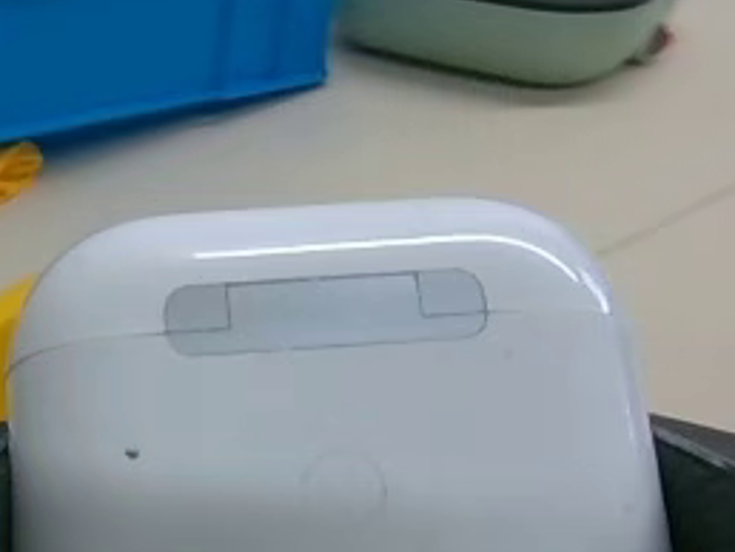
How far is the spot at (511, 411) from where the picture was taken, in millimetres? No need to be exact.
90 millimeters

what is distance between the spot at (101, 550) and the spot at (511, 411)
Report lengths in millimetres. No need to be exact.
33 millimeters

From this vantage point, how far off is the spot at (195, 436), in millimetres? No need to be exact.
86 millimeters

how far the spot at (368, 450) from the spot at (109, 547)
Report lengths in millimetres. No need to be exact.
21 millimeters

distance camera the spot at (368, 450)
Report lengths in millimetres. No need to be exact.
87 millimeters

